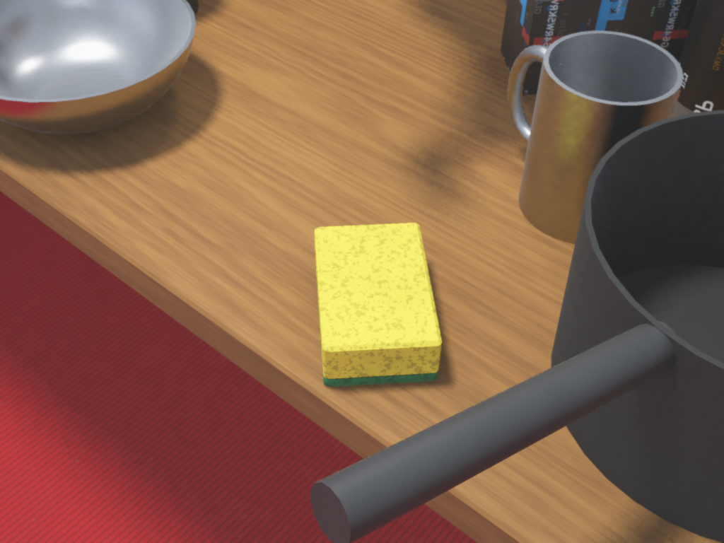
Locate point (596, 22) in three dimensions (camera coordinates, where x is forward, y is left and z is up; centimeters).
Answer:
(65.5, -17.2, 18.2)

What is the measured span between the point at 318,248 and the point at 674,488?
230mm

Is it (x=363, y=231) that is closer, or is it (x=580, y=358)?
(x=580, y=358)

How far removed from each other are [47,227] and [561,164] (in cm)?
117.1

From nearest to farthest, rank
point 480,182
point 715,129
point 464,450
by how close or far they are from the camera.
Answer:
point 464,450
point 715,129
point 480,182

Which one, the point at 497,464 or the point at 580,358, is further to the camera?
the point at 497,464

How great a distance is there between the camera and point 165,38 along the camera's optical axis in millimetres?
693

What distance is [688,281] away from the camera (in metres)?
0.546

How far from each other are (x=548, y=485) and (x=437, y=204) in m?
0.219

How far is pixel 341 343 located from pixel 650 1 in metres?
0.367

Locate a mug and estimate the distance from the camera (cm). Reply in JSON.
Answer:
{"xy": [582, 119], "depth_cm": 51.2}

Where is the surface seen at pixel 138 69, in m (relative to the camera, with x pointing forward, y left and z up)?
(0.699, 0.174, 0.158)

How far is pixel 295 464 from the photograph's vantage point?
1.189 metres

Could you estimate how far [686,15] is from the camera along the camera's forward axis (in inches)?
26.02

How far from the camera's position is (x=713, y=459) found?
1.278 feet

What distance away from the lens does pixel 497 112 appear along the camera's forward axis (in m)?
0.676

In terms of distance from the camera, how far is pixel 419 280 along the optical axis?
0.503 meters

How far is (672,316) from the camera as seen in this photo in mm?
525
